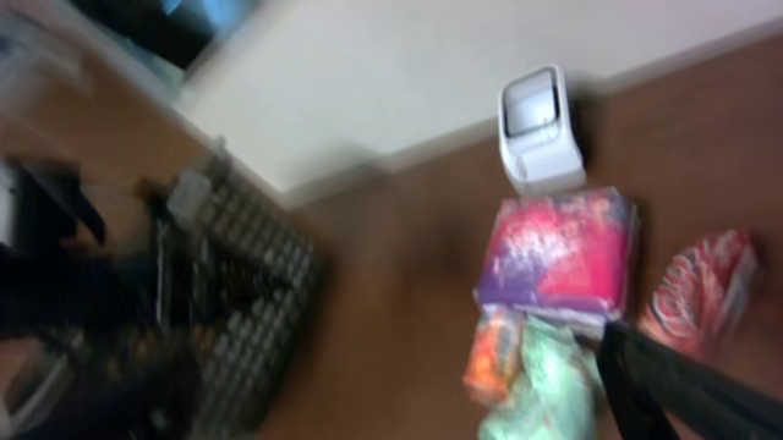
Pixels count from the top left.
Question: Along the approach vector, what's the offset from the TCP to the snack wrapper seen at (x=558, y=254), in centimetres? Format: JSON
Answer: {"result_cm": 23.4}

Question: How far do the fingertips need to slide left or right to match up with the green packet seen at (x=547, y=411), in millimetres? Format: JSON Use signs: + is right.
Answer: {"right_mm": 123}

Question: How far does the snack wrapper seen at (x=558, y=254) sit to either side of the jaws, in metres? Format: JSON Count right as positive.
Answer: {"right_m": 0.149}

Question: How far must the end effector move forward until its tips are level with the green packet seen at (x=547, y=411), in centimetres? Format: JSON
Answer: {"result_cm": 14.6}

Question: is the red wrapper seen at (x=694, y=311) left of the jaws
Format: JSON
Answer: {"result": false}

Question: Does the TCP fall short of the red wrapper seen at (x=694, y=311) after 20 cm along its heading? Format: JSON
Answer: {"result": false}

